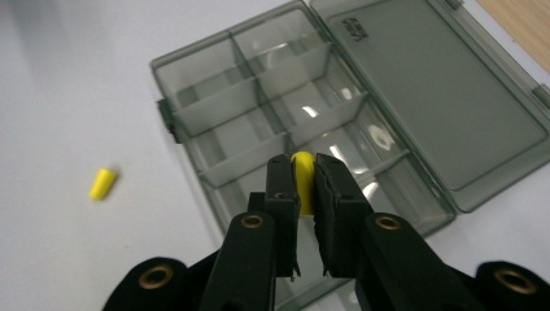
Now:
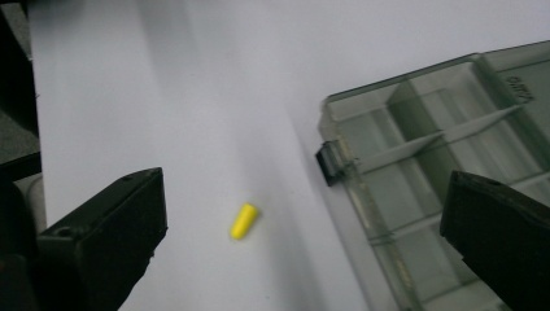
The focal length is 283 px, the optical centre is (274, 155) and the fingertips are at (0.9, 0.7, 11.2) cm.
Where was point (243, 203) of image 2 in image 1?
[99, 169]
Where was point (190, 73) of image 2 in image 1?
[60, 61]
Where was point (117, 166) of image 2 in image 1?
out of view
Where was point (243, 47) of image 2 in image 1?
[109, 30]
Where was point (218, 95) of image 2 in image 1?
[86, 77]
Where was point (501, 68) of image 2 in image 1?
[337, 11]
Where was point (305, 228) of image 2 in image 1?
[159, 183]
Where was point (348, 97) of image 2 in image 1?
[175, 61]
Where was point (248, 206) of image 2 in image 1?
[103, 171]
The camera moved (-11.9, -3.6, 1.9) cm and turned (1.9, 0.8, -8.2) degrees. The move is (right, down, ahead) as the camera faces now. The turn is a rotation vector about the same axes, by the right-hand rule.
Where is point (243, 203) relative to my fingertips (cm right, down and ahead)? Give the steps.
In image 1: (99, 169)
Lens distortion: small
Without the rotation = (99, 169) rotated by (-1.9, -0.8, 8.2) degrees = (92, 153)
Disparity in x = 92 - 243 = -151 px
Pixels from centre = 92 - 274 = -182 px
Depth = (focal length * move right - pixels from centre * move ahead) / disparity = (283 * (-11.9) - (-182) * 1.9) / (-151) = (-3367.7 - (-345.8)) / (-151) = -3021.9 / (-151) = 20.0 cm
Right of the camera = (x - centre x) * depth / focal length = (243 - 274) * 20.0 / 283 = -2.2 cm
Down from the camera = (y - centre y) * depth / focal length = (203 - 155) * 20.0 / 283 = 3.4 cm
Offset = (right, down, depth) - fingertips = (-2.2, 3.4, 20.0) - (0.9, 0.7, 11.2) = (-3.1, 2.7, 8.8) cm
If I closed now, would that point be between the fingertips? no
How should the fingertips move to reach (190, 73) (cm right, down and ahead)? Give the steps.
In image 1: (60, 61)
Lens distortion: small
Without the rotation = (60, 61) rotated by (-1.9, -0.8, 8.2) degrees = (71, 41)
Disparity in x = 71 - 190 = -119 px
Pixels from centre = 71 - 274 = -203 px
Depth = (focal length * move right - pixels from centre * move ahead) / disparity = (283 * (-11.9) - (-203) * 1.9) / (-119) = (-3367.7 - (-385.7)) / (-119) = -2982 / (-119) = 25.1 cm
Right of the camera = (x - centre x) * depth / focal length = (190 - 274) * 25.1 / 283 = -7.5 cm
Down from the camera = (y - centre y) * depth / focal length = (73 - 155) * 25.1 / 283 = -7.3 cm
Offset = (right, down, depth) - fingertips = (-7.5, -7.3, 25.1) - (0.9, 0.7, 11.2) = (-8.4, -8.0, 13.9) cm
If I closed now, would that point be between the fingertips? no
